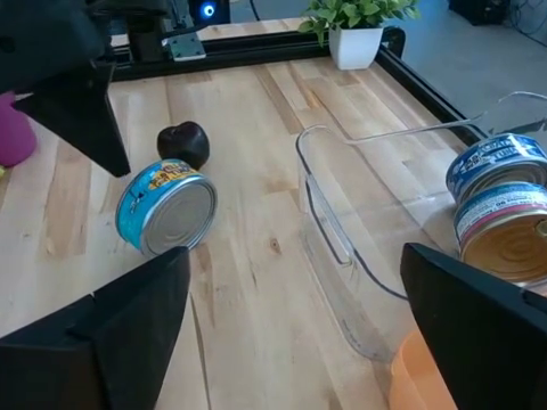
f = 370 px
Q: Find the depth of the small dark round fruit seen at x=184, y=144.
A: 0.384 metres
Q: Can you tell me whether pixel x=233, y=190 or pixel x=40, y=328 is closer to the camera?
A: pixel x=40, y=328
Q: From the camera, how far is pixel x=169, y=272?
A: 0.087 metres
